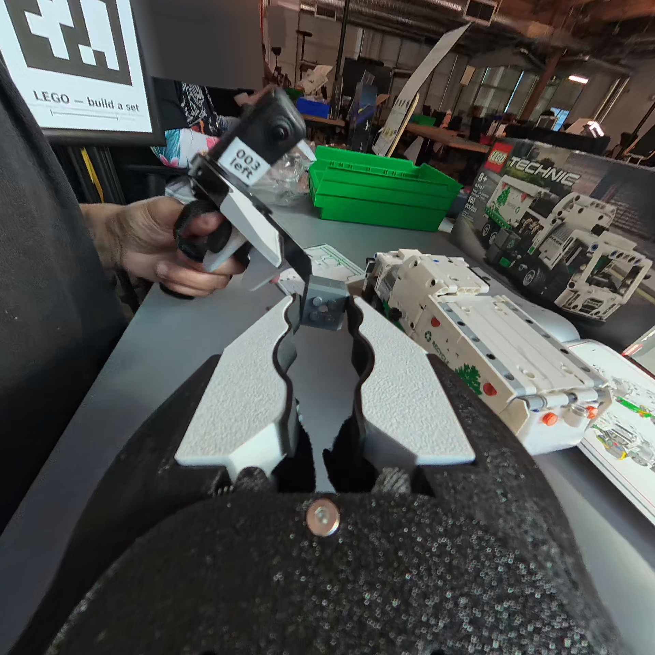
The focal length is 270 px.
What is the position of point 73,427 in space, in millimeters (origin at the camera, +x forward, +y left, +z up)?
(188, 174, -69)

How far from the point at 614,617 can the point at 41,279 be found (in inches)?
16.27

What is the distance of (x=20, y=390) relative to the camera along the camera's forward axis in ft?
0.550

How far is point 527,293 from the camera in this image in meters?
0.437

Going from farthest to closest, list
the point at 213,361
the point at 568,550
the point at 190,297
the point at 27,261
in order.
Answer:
the point at 190,297, the point at 27,261, the point at 213,361, the point at 568,550

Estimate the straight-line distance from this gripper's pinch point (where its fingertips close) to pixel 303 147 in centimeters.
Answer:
58.2

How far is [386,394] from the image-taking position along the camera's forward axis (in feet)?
0.259

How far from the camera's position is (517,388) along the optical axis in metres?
0.155

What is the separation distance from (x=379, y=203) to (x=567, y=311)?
366 millimetres

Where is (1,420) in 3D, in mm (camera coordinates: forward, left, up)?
(158, 188, -54)

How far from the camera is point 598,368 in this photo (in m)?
0.308

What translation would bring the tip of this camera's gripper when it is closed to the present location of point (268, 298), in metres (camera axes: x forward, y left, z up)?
(0.183, 0.071, 0.020)

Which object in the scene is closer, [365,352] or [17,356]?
[365,352]

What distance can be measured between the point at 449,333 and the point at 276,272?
140mm

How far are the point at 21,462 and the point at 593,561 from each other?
360 millimetres

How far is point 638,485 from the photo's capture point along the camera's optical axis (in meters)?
0.211

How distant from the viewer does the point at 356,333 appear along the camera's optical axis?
0.106 m

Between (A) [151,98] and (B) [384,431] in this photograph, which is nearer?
(B) [384,431]

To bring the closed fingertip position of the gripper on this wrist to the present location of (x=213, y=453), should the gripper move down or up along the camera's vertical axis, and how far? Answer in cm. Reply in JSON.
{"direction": "down", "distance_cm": 4.5}

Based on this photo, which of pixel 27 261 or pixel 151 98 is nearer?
pixel 27 261

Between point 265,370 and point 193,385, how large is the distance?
0.021m

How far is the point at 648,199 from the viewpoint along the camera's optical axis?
30.5 cm

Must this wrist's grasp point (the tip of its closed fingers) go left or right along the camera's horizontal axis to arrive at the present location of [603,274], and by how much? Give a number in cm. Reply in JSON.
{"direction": "right", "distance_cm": 34.9}

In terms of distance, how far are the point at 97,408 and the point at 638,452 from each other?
1.437 ft

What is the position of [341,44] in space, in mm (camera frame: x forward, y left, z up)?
(3031, -152, 3121)

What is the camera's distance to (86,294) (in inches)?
9.10

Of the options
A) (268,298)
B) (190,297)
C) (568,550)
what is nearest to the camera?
(568,550)
